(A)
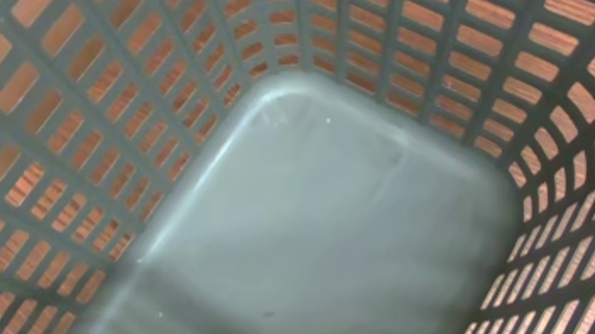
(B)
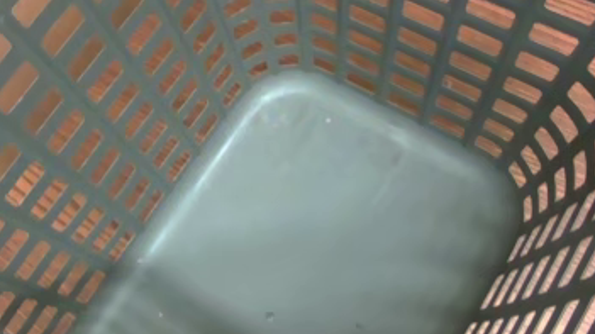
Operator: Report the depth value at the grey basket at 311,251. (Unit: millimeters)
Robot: approx. 345 millimetres
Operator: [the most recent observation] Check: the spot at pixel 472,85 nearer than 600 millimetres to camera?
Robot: yes
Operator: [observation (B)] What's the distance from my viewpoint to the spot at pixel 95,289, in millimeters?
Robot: approx. 340 millimetres
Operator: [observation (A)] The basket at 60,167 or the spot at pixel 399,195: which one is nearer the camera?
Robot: the basket at 60,167
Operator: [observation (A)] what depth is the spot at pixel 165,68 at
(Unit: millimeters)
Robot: approx. 308 millimetres
